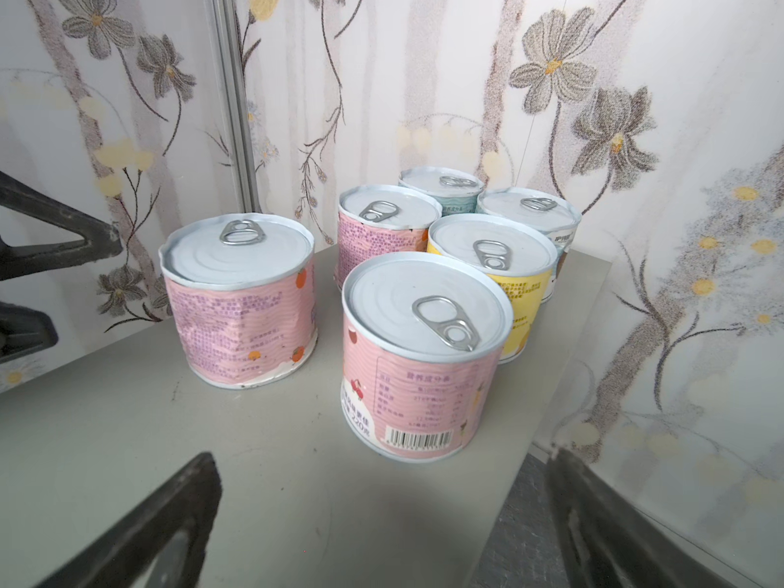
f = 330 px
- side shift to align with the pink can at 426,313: Right: 21 mm
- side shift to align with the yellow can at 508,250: Right: 76 mm
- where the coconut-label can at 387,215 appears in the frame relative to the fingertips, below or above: Above
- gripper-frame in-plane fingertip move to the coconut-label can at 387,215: Right: 6 mm and up: 24 mm
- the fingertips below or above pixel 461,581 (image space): Above
